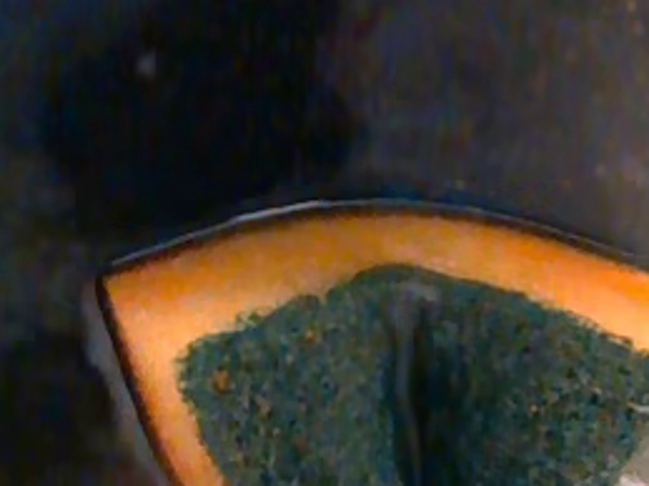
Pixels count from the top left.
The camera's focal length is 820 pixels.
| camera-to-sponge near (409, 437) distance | 3.0 in |
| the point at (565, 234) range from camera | 3.6 in |
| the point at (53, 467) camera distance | 3.5 in |
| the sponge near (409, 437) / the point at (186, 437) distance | 0.8 in |
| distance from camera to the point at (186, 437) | 3.1 in |
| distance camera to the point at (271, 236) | 3.3 in |
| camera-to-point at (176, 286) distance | 3.2 in |
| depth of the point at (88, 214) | 3.4 in |
